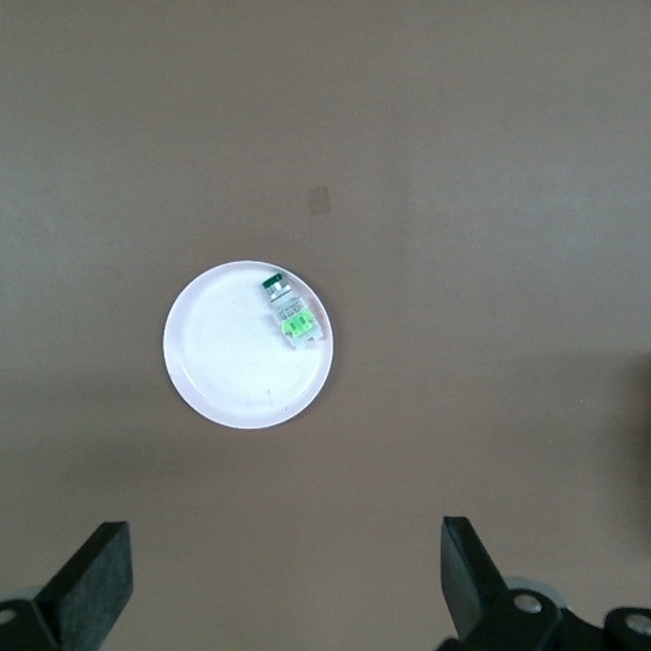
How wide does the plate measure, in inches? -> 7.3 inches.
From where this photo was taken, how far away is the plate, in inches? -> 23.3 inches.
